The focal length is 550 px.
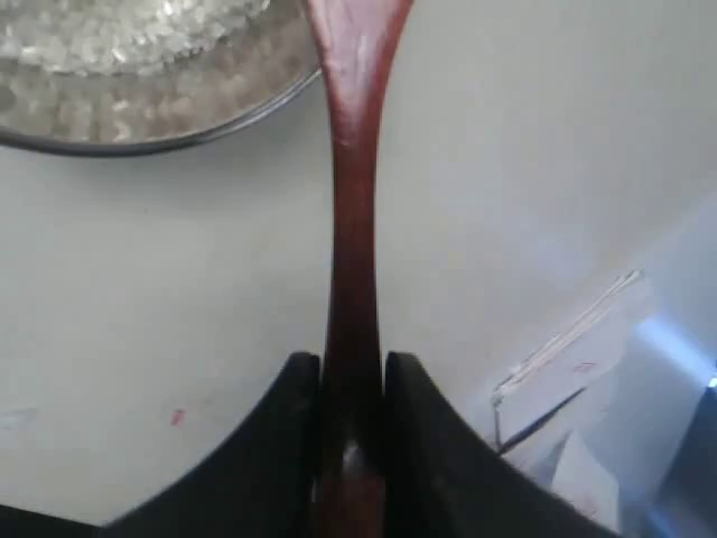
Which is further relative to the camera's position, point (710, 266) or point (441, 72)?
point (710, 266)

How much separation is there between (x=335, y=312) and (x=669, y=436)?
126.9 centimetres

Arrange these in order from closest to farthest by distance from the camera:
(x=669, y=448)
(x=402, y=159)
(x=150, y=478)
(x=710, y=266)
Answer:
(x=402, y=159), (x=150, y=478), (x=710, y=266), (x=669, y=448)

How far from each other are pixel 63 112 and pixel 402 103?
0.15 m

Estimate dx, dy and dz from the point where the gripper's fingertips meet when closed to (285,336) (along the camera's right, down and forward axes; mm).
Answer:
(-41, 20, 199)

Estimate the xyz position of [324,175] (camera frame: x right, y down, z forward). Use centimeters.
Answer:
(-1.6, -3.4, 26.3)

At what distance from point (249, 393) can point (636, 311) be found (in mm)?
421

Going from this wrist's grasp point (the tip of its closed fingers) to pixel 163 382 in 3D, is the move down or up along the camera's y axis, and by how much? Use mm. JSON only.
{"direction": "down", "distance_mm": 39}

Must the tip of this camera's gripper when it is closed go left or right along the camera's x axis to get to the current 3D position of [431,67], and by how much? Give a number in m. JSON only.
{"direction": "right", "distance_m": 0.035}

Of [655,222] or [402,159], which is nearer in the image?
[402,159]

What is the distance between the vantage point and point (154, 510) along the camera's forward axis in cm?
6.3

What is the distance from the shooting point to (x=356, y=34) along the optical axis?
96mm

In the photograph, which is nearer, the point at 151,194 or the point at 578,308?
the point at 151,194

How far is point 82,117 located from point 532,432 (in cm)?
61.6

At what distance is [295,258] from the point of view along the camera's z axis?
0.29 meters

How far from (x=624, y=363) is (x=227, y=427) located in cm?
52.3

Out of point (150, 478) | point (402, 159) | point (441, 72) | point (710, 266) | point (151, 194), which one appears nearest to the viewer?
point (151, 194)

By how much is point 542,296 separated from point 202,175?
12.87 inches

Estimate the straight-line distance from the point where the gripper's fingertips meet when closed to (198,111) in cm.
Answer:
8.6

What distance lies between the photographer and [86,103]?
0.15 m

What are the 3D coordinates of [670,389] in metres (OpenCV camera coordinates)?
(0.499, 0.227, 0.888)

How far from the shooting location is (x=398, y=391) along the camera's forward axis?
98 mm

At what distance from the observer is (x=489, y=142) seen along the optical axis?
0.31 meters

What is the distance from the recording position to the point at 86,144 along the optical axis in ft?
0.43

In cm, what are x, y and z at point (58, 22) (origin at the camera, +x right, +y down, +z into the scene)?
(-7.3, -5.4, 13.6)

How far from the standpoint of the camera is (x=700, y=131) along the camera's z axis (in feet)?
1.42

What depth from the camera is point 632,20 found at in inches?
12.35
